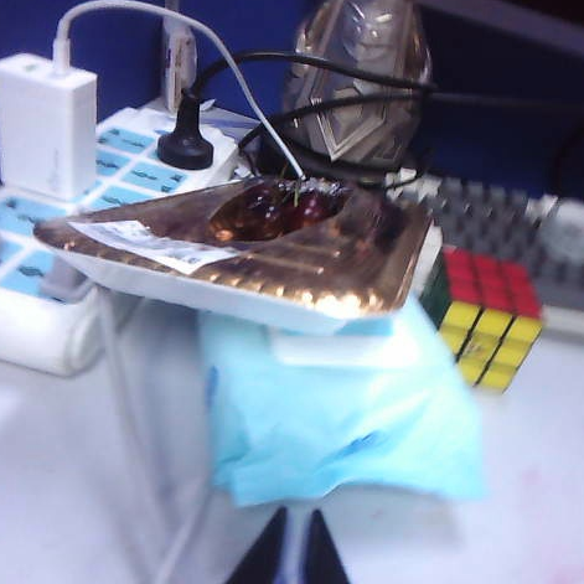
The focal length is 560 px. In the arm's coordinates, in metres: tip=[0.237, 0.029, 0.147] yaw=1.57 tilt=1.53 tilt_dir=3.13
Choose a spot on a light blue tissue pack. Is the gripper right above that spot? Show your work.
Light blue tissue pack: at (344, 424)
Going straight down, the gripper lands: below the picture
Gap right in the picture ~ 0.025 m
Gap up in the picture ~ 0.106 m
Picture right, in the arm's axes = (cos(yaw), sin(yaw)) = (cos(1.57), sin(1.57)) = (0.001, 1.000)
Picture up, in the arm's axes = (-sin(yaw), cos(yaw)) = (-1.000, 0.001)
Move = gap right * picture right + gap up * picture up = 0.025 * (0.001, 1.000) + 0.106 * (-1.000, 0.001) = (-0.106, 0.025) m
Target = tip + move = (0.237, 0.029) + (-0.106, 0.025) = (0.131, 0.054) m
Length of the move = sqrt((-0.106)**2 + 0.025**2) = 0.109 m
Lined up (within 0.02 m)? 0.109 >= 0.02, so no
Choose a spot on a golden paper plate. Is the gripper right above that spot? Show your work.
Golden paper plate: at (244, 256)
Going straight down, the gripper lands: below the picture
Gap right in the picture ~ -0.028 m
Gap up in the picture ~ 0.128 m
Picture right, in the arm's axes = (cos(yaw), sin(yaw)) = (cos(1.57), sin(1.57)) = (0.001, 1.000)
Picture up, in the arm's axes = (-sin(yaw), cos(yaw)) = (-1.000, 0.001)
Move = gap right * picture right + gap up * picture up = -0.028 * (0.001, 1.000) + 0.128 * (-1.000, 0.001) = (-0.128, -0.028) m
Target = tip + move = (0.237, 0.029) + (-0.128, -0.028) = (0.109, 0.001) m
Length of the move = sqrt((-0.128)**2 + (-0.028)**2) = 0.131 m
Lined up (within 0.02 m)? 0.131 >= 0.02, so no
